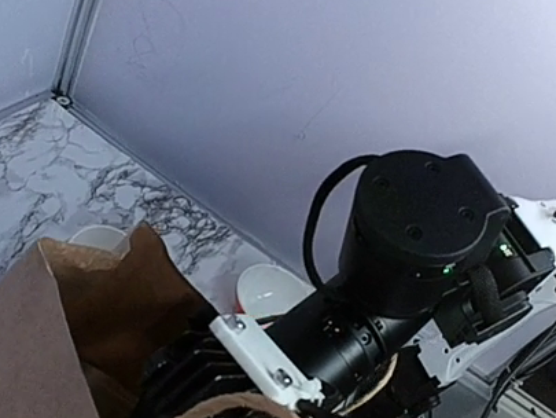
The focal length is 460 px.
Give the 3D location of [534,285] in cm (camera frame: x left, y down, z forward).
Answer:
(-15.9, 4.7, 25.4)

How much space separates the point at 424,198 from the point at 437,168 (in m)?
0.020

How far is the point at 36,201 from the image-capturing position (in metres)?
0.610

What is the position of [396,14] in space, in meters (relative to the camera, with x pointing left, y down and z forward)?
(-0.155, -0.262, 0.573)

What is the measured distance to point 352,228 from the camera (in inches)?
7.77

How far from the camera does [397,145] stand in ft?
2.163

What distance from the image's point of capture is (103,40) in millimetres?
766

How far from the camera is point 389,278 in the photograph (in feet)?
0.626

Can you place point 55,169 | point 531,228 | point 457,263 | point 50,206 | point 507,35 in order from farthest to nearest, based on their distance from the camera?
point 55,169
point 50,206
point 507,35
point 531,228
point 457,263

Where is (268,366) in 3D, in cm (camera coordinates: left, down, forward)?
(0.4, 5.3, 15.1)

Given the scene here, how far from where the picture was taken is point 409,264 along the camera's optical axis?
0.175 m

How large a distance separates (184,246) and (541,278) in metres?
0.528

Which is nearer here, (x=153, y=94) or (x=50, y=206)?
(x=50, y=206)

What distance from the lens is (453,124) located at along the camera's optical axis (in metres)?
0.612

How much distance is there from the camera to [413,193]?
0.619 feet

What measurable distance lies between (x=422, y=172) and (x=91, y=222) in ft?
1.811

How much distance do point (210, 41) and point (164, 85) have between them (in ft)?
0.409

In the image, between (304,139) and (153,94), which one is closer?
(304,139)

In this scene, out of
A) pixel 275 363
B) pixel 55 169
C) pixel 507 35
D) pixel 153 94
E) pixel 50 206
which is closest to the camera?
pixel 275 363

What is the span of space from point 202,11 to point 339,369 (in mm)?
617

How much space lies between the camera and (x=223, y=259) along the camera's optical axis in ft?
2.313

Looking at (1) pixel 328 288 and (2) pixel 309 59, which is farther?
(2) pixel 309 59

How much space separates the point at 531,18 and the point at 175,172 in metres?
0.637
